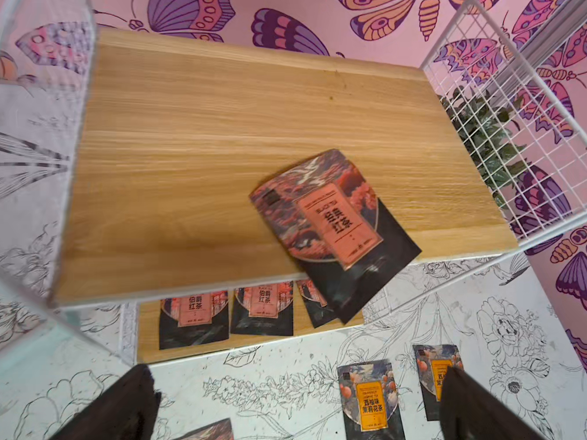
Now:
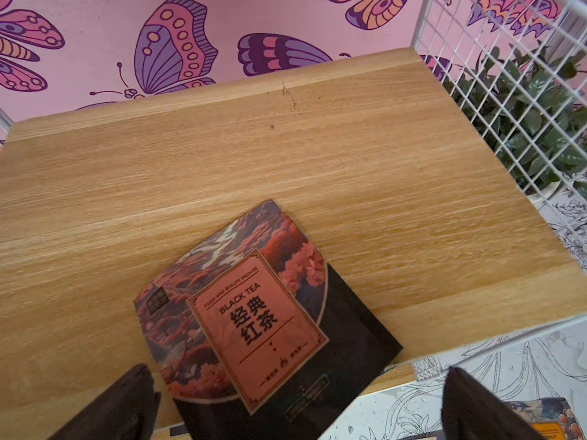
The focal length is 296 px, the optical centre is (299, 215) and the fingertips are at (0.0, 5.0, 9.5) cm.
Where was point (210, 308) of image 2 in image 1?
[309, 208]
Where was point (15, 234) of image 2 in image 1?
[134, 127]
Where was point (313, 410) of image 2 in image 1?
[376, 275]
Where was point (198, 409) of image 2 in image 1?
[312, 263]
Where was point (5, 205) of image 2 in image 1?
[116, 100]
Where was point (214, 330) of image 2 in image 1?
[315, 222]
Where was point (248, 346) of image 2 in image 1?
[337, 234]
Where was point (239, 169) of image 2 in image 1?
[311, 122]
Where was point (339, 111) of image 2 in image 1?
[377, 100]
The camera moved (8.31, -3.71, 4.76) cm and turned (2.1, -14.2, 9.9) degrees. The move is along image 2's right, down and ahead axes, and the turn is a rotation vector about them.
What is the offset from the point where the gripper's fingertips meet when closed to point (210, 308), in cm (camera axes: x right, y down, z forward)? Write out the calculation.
Same point in image 1: (309, 208)
Lens distortion: small
Without the rotation = (309, 208) rotated by (-2.1, 14.2, -9.9) degrees = (384, 211)
Shift in x = 384 − 210 = 174 px
Pixels from centre = 384 − 299 = 85 px
Depth = (focal length × move right − pixels from centre × move ahead) / shift = (296 × 8.31 − 85 × 4.76) / 174 = (2459.76 − 404.6) / 174 = 2055.16 / 174 = 11.8 cm
Right of the camera ≈ -3.5 cm
Down from the camera ≈ 3.5 cm
From the fingertips = (right, down, depth) − fingertips = (-3.5, 3.5, 11.8) − (0.0, 5.0, 9.5) = (-3.5, -1.5, 2.3) cm
Is that point where the fingertips would close? no
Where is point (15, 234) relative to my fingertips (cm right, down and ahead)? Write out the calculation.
Same point in image 1: (134, 127)
Lens distortion: small
Without the rotation = (134, 127) rotated by (-2.1, 14.2, -9.9) degrees = (211, 167)
Shift in x = 211 − 15 = 196 px
Pixels from centre = 211 − 299 = -88 px
Depth = (focal length × move right − pixels from centre × move ahead) / shift = (296 × 8.31 − (-88) × 4.76) / 196 = (2459.76 − (-418.88)) / 196 = 2878.64 / 196 = 14.7 cm
Right of the camera = (x − centre x) × depth / focal length = (15 − 299) × 14.7 / 296 = -14.1 cm
Down from the camera = (y − centre y) × depth / focal length = (234 − 215) × 14.7 / 296 = 0.9 cm
From the fingertips = (right, down, depth) − fingertips = (-14.1, 0.9, 14.7) − (0.0, 5.0, 9.5) = (-14.1, -4.1, 5.2) cm
Is that point where the fingertips would close? no
